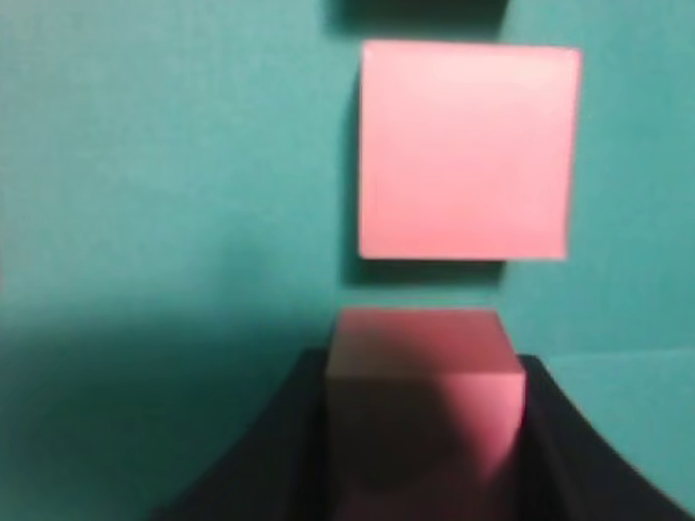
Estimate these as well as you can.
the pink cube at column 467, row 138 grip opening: 30 millimeters
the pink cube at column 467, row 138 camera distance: 90 millimeters
